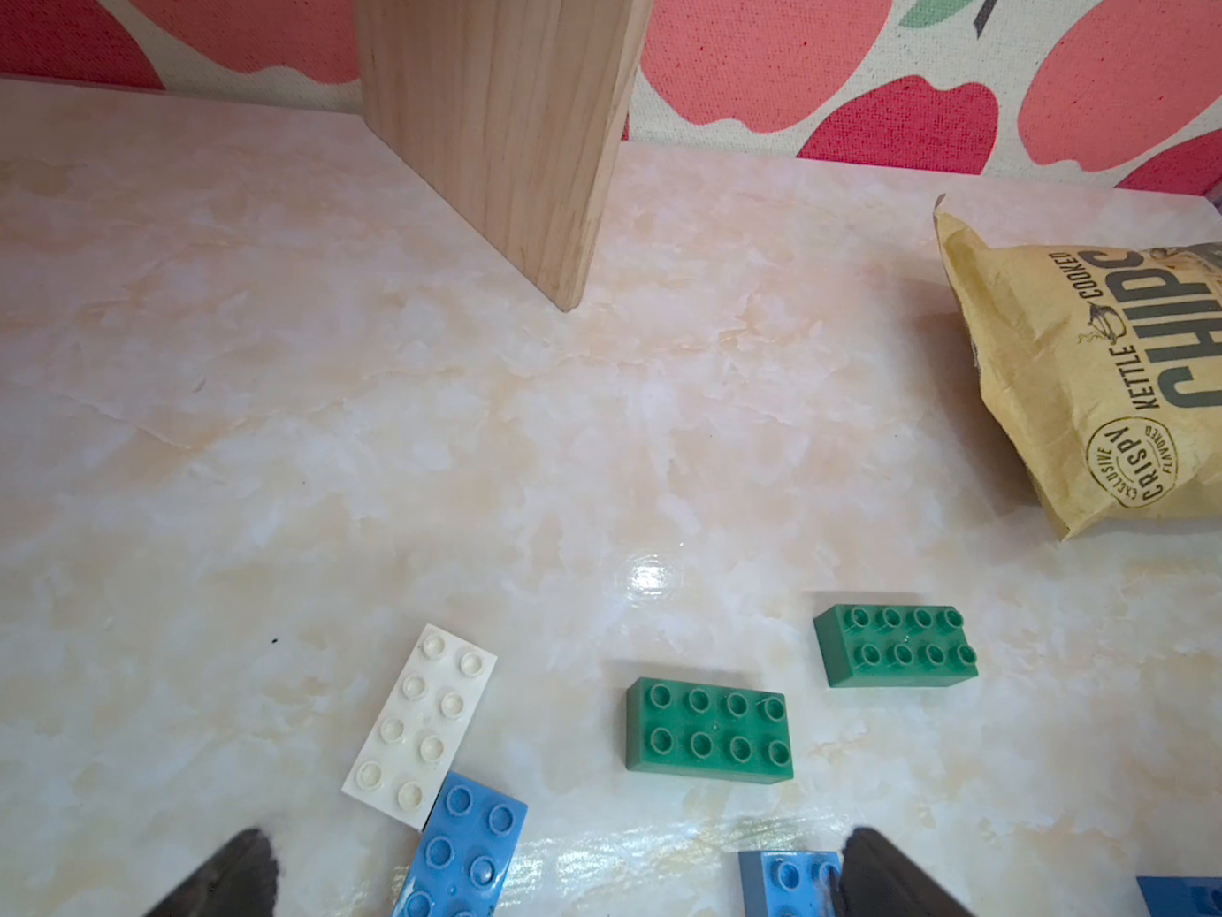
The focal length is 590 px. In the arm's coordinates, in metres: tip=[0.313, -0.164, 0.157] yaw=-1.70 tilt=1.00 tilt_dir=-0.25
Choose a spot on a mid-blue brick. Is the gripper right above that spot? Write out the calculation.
Mid-blue brick: at (445, 908)
Spot straight below the gripper: (498, 872)
Error right in the image: about -0.017 m
Error up in the image: about -0.009 m
Image right, in the arm's axes = (cos(yaw), sin(yaw)) = (cos(-1.70), sin(-1.70)) = (-0.129, -0.992)
Image up, in the arm's axes = (-sin(yaw), cos(yaw)) = (0.992, -0.129)
Move = error right * image right + error up * image up = -0.017 * (-0.129, -0.992) + (-0.009) * (0.992, -0.129) = (-0.007, 0.018) m
New position = tip + move = (0.313, -0.164) + (-0.007, 0.018) = (0.306, -0.146) m
Length of the move = sqrt((-0.007)^2 + 0.018^2) = 0.019 m
Lined up (within 0.02 m)? 0.019 < 0.02, so yes
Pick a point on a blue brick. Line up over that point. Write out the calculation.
Blue brick: at (1205, 912)
Spot straight below the gripper: (498, 872)
Error right in the image: about 0.280 m
Error up in the image: about -0.013 m
Image right, in the arm's axes = (cos(yaw), sin(yaw)) = (cos(-1.70), sin(-1.70)) = (-0.129, -0.992)
Image up, in the arm's axes = (-sin(yaw), cos(yaw)) = (0.992, -0.129)
Move = error right * image right + error up * image up = 0.280 * (-0.129, -0.992) + (-0.013) * (0.992, -0.129) = (-0.049, -0.276) m
New position = tip + move = (0.313, -0.164) + (-0.049, -0.276) = (0.264, -0.440) m
Length of the move = sqrt((-0.049)^2 + (-0.276)^2) = 0.280 m
Lined up before the move (within 0.02 m)? 0.280 >= 0.02, so no
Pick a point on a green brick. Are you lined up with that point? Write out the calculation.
Green brick: at (710, 731)
Spot straight below the gripper: (498, 872)
Error right in the image: about 0.083 m
Error up in the image: about 0.046 m
Image right, in the arm's axes = (cos(yaw), sin(yaw)) = (cos(-1.70), sin(-1.70)) = (-0.129, -0.992)
Image up, in the arm's axes = (-sin(yaw), cos(yaw)) = (0.992, -0.129)
Move = error right * image right + error up * image up = 0.083 * (-0.129, -0.992) + 0.046 * (0.992, -0.129) = (0.035, -0.088) m
New position = tip + move = (0.313, -0.164) + (0.035, -0.088) = (0.348, -0.252) m
Length of the move = sqrt(0.035^2 + (-0.088)^2) = 0.095 m
Lined up (within 0.02 m)? 0.095 >= 0.02, so no
